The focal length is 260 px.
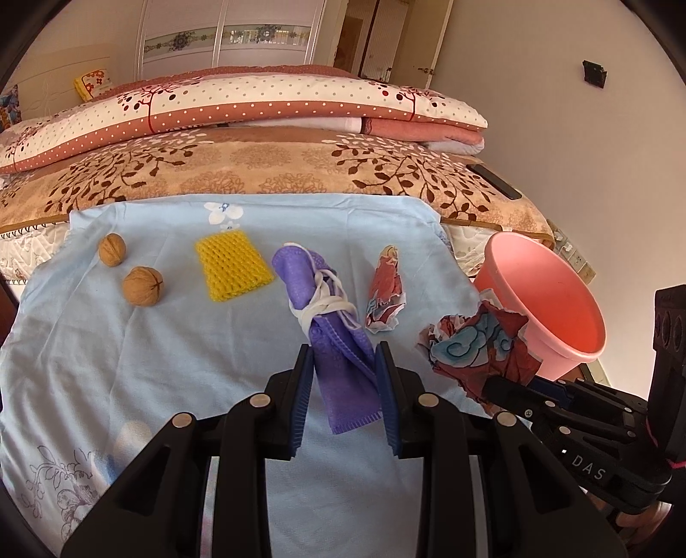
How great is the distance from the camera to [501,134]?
1335mm

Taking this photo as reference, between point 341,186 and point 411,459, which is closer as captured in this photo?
point 411,459

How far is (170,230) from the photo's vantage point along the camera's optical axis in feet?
0.806

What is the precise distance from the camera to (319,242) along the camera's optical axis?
277mm

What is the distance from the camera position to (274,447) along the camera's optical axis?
64 millimetres

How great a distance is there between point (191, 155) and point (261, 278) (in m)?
0.329

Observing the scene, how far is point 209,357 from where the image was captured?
0.165 meters

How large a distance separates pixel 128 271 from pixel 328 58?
3054 mm

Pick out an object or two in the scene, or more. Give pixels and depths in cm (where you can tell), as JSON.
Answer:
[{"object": "yellow foam net", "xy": [231, 268]}, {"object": "dark phone", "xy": [492, 180], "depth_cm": 53.5}, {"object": "purple face mask", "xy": [330, 326], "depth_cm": 12.1}, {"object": "light blue cloth", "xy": [128, 365], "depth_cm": 14.0}, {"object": "smaller red wrapper", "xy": [386, 292], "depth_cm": 20.7}]

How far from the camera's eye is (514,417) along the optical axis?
64 millimetres

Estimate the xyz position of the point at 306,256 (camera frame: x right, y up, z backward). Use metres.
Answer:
(-0.019, 0.013, -0.133)

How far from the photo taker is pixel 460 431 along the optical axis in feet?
0.202

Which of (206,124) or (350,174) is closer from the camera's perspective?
(350,174)

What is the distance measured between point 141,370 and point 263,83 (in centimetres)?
56.2

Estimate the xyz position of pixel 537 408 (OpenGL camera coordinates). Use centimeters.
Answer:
(10.8, -7.0, -10.5)

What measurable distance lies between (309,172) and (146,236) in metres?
0.255

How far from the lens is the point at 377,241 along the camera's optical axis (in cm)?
29.9
